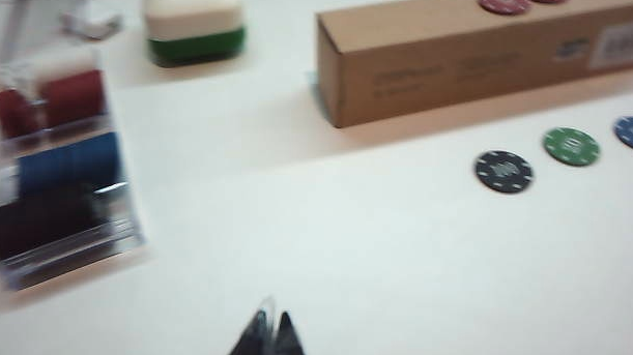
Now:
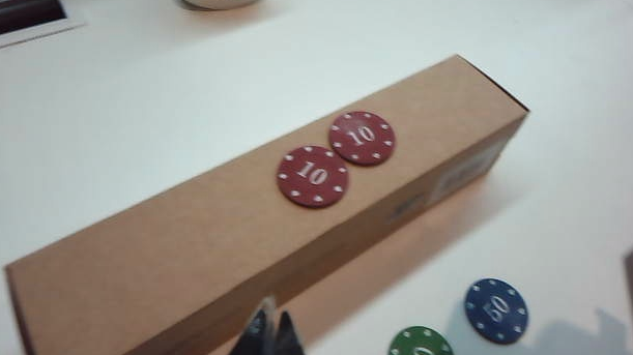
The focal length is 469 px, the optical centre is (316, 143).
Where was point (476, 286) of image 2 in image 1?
[626, 119]
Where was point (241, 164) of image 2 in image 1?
out of view
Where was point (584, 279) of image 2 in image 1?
out of view
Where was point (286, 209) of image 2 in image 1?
[483, 12]
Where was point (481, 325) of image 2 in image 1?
[626, 138]
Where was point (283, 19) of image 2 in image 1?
out of view
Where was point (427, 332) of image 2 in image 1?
[579, 133]
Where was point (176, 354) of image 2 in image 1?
[398, 86]
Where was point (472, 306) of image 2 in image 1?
[621, 128]
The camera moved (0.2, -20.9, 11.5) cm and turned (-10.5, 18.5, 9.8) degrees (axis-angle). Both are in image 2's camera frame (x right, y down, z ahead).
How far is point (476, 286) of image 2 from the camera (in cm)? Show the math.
Match in image 1: (626, 119)
Lens distortion: small
Corrected for the turn = (626, 119) rotated by (10.5, -18.5, -9.8) degrees = (434, 5)
Shift in y = 5 − 286 = -281 px
Pixels from centre = 5 − 143 = -138 px
Depth = (focal length × move down − pixels from centre × move ahead) / shift = (469 × (-20.9) − (-138) × 11.5) / (-281) = (-9802.1 − (-1587)) / (-281) = -8215.1 / (-281) = 29.2 cm
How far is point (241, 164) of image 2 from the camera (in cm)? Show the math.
Match in image 1: out of view, so can't triangulate
Depth ≈ 25.1 cm
